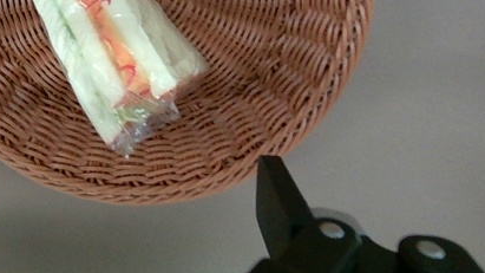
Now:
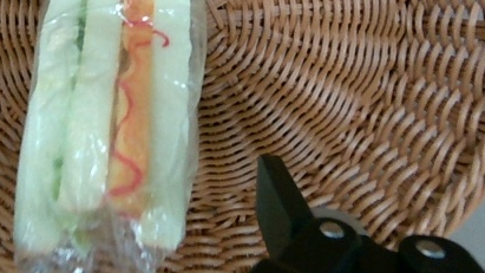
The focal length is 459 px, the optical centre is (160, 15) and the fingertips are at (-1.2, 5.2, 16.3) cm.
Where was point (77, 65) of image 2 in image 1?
[77, 46]
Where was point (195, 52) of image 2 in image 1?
out of view
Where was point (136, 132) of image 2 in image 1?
[121, 51]
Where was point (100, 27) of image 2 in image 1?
[76, 20]
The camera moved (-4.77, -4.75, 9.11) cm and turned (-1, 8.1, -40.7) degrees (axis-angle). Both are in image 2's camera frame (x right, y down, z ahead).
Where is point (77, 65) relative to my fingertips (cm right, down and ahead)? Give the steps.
In image 1: (77, 46)
Lens distortion: small
Corrected for the turn = (77, 46) rotated by (1, -8.1, 40.7) degrees = (16, -47)
Disparity in y = -47 - 65 = -112 px
Pixels from centre = -47 - 15 = -62 px
Depth = (focal length * move down - pixels from centre * move ahead) / disparity = (459 * (-4.75) - (-62) * 9.11) / (-112) = (-2180.25 - (-564.82)) / (-112) = -1615.43 / (-112) = 14.4 cm
Right of the camera = (x - centre x) * depth / focal length = (77 - 160) * 14.4 / 459 = -2.6 cm
Down from the camera = (y - centre y) * depth / focal length = (65 - 15) * 14.4 / 459 = 1.6 cm
Offset = (right, down, depth) - fingertips = (-2.6, 1.6, 14.4) - (-1.2, 5.2, 16.3) = (-1.4, -3.6, -1.9) cm
Would closing now pinch that exact spot? no
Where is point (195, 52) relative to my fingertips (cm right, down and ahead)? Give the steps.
In image 1: out of view, so can't triangulate
Estimated depth ≈ 15.3 cm
Right of the camera = (x - centre x) * depth / focal length = (195 - 160) * 15.3 / 459 = 1.2 cm
Down from the camera = (y - centre y) * depth / focal length = (52 - 15) * 15.3 / 459 = 1.2 cm
Offset = (right, down, depth) - fingertips = (1.2, 1.2, 15.3) - (-1.2, 5.2, 16.3) = (2.4, -4.0, -1.0) cm
Would closing now pinch that exact spot? no
